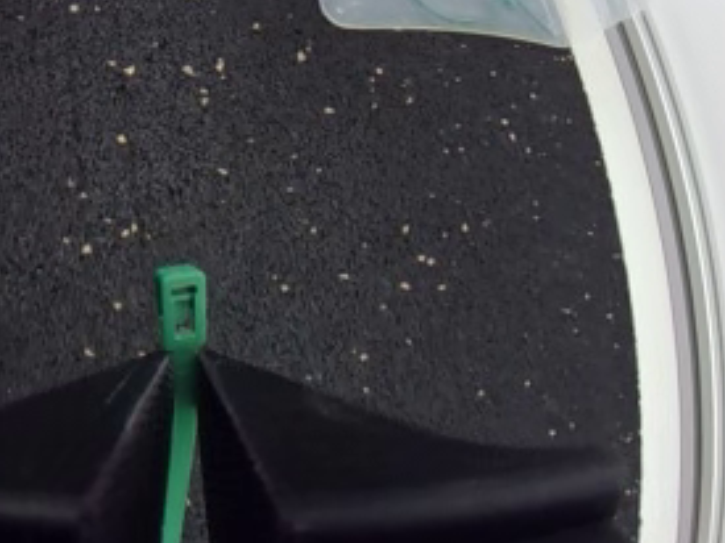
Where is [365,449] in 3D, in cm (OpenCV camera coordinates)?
(0.1, 1.7, 5.6)

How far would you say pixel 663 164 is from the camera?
1.585 ft

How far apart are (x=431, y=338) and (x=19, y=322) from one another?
0.721 ft

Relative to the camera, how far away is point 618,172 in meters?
0.469

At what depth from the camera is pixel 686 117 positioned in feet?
1.583

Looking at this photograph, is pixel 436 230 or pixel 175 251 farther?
pixel 436 230

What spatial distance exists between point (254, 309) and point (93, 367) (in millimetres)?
84

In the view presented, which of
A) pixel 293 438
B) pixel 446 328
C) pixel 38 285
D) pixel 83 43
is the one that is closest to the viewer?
pixel 293 438

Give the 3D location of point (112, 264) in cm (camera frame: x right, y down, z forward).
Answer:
(-11.8, -0.2, 26.7)

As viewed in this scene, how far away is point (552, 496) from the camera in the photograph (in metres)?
0.045

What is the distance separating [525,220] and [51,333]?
296 mm

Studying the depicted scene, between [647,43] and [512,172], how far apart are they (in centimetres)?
22.8

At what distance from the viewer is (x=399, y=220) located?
34.4 centimetres

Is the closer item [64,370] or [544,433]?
[64,370]

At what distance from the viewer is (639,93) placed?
49.1cm

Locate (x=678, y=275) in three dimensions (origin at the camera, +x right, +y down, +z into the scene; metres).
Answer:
(0.283, 0.011, 0.478)

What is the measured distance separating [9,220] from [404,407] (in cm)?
22.9

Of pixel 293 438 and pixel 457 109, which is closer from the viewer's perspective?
pixel 293 438

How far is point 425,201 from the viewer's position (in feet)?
1.164

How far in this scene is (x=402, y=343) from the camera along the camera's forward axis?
1.093 ft

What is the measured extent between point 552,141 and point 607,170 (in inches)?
2.50

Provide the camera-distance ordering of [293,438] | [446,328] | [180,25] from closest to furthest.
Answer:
[293,438] → [180,25] → [446,328]

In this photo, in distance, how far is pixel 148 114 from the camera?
28.5 cm
